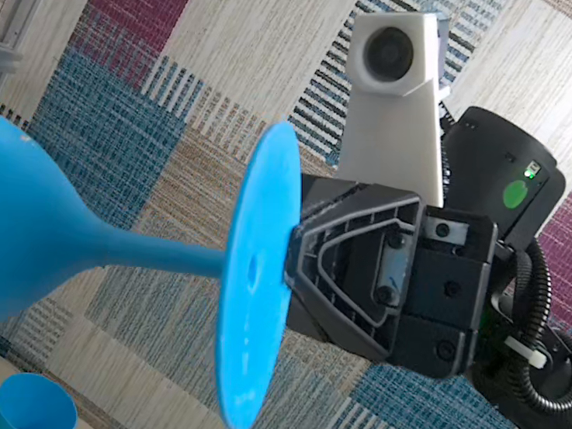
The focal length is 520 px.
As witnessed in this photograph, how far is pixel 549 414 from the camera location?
0.369 m

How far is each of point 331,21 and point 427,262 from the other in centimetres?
54.0

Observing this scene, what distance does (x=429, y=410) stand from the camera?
2.607 feet

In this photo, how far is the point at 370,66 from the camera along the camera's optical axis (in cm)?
23.6

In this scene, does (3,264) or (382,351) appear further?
(382,351)

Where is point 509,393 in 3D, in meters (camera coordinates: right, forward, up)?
(0.136, 0.344, -0.103)

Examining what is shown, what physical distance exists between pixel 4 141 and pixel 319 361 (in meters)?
0.693

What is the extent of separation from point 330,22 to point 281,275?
0.606 meters

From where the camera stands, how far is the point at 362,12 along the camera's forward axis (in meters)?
0.701

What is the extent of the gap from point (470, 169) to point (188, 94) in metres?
0.514

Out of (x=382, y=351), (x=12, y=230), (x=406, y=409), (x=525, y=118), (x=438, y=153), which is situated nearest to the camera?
(x=12, y=230)

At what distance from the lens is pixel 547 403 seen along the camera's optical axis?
358 mm

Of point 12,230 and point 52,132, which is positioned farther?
point 52,132

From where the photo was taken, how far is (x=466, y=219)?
239mm

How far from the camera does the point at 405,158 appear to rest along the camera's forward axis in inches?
9.79

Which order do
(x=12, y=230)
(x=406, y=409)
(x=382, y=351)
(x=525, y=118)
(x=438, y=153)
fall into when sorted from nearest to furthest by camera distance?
(x=12, y=230)
(x=382, y=351)
(x=438, y=153)
(x=525, y=118)
(x=406, y=409)

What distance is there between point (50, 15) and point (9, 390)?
50.3cm

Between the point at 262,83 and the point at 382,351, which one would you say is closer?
the point at 382,351

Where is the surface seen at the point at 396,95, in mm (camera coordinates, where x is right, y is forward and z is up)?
(47, 235, 50)

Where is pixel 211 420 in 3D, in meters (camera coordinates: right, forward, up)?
(-0.123, 0.817, -0.302)

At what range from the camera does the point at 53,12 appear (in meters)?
0.730

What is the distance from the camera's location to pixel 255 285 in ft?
0.433

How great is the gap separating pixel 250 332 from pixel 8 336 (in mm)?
839
